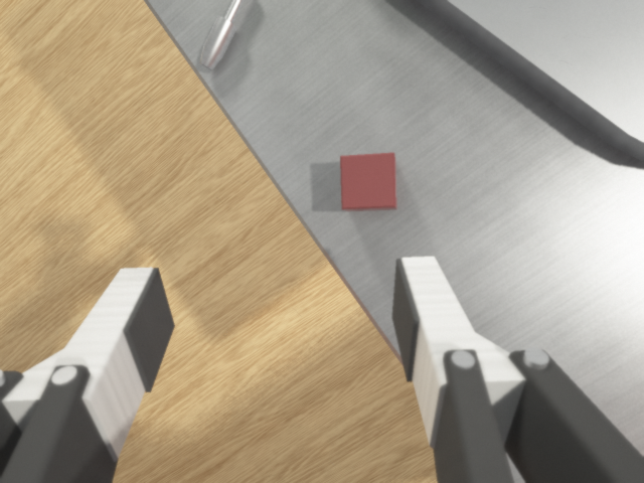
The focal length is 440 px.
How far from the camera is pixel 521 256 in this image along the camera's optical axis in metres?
0.168

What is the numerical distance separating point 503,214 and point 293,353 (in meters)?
0.738

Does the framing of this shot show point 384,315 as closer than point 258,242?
Yes

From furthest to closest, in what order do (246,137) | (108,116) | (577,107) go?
1. (108,116)
2. (246,137)
3. (577,107)

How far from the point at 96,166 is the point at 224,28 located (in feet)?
2.858

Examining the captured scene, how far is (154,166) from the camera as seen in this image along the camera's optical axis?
903 millimetres

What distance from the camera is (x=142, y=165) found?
0.909 m

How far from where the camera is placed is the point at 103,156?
925 millimetres

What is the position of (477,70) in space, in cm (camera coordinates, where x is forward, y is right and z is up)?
(16.9, 6.0, 6.6)

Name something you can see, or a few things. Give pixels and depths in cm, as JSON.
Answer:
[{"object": "plug", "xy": [219, 36], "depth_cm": 17.9}, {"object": "cube", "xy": [368, 182], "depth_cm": 15.8}]

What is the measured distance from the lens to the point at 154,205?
906mm

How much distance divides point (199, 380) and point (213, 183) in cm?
40.2

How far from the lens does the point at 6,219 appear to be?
97.4 cm

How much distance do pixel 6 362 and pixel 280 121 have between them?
1.105m

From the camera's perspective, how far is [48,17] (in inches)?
37.03

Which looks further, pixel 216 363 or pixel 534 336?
pixel 216 363

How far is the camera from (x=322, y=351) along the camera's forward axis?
2.780 feet

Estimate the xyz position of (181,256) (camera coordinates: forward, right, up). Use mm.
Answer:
(897, -287, -30)
